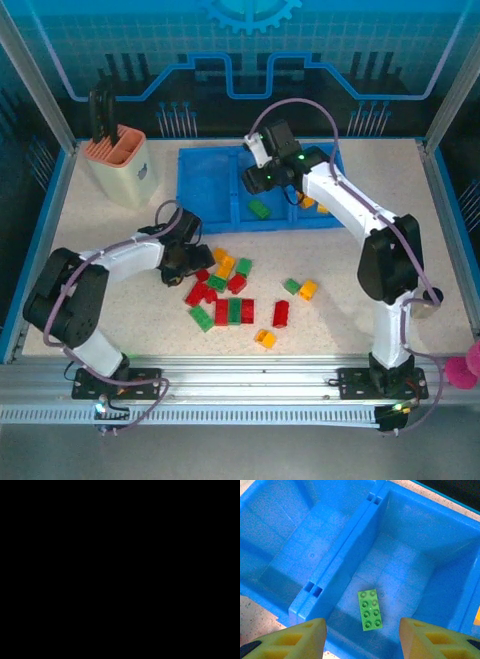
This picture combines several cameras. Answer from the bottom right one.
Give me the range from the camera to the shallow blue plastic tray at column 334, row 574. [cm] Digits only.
16.5
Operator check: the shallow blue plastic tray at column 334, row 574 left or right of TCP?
left
